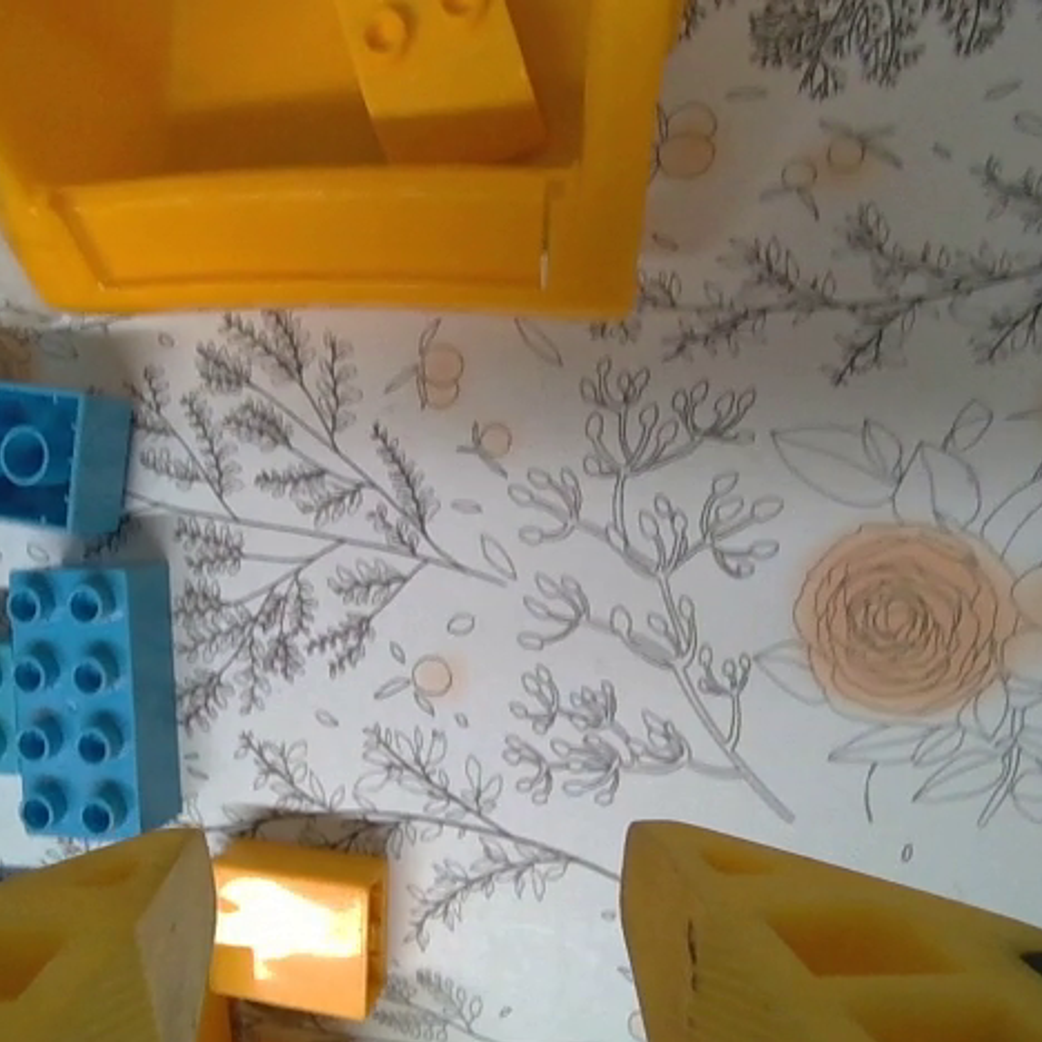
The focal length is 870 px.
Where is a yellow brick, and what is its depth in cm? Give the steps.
Position in the image: (441, 72)
Opposite edges: (366, 97), (519, 52)
Size in pixels = √((519 - 366)² + (97 - 52)²) = 159 px
True size ≈ 3.1 cm
Depth = focal length · true size / size in pixels = 870 · 3.1 / 159 = 17.0 cm
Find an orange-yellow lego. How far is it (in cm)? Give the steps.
Position in the image: (299, 945)
Opposite edges: (286, 1007), (308, 849)
Size in pixels = √((308 - 286)² + (1007 - 849)²) = 160 px
True size ≈ 3.5 cm
Depth = focal length · true size / size in pixels = 870 · 3.5 / 160 = 19.0 cm
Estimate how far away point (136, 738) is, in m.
0.198
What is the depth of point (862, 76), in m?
0.169
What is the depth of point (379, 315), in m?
0.197
